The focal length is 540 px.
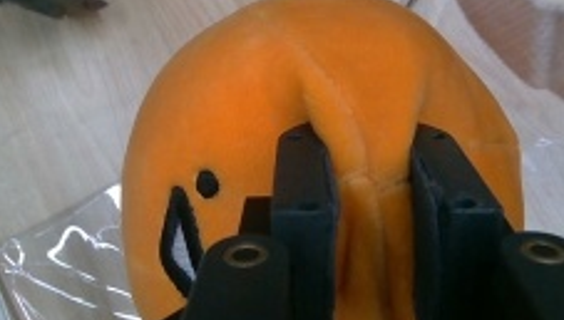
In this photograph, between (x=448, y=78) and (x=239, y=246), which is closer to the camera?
(x=239, y=246)

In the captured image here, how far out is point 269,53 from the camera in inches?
4.41

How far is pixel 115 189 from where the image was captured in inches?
11.34

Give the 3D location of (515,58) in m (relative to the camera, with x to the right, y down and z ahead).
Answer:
(0.056, -0.025, 0.126)

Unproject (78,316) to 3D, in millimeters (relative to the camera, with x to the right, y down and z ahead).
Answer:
(-102, 79, 284)

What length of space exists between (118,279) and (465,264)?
9.42 inches

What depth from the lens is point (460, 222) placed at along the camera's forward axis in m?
0.074

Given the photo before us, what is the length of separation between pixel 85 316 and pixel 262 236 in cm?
23.9

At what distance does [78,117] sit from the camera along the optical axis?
0.292 metres

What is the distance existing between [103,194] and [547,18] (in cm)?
23.6

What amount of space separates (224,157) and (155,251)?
46 millimetres

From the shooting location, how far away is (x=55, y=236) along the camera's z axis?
288mm

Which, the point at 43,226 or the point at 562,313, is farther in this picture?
the point at 43,226

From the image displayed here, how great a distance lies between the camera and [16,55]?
0.295m

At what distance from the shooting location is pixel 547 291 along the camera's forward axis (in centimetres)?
6.2

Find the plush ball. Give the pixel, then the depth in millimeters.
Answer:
(336, 90), 96 millimeters

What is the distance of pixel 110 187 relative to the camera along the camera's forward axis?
288mm
